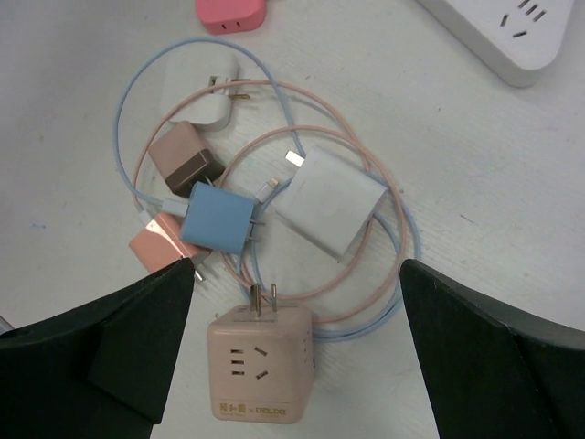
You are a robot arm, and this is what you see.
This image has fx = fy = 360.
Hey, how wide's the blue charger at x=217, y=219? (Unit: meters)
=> 0.044 meters
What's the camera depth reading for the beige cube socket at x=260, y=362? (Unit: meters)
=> 0.202 meters
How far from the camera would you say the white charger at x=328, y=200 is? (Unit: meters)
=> 0.231 meters
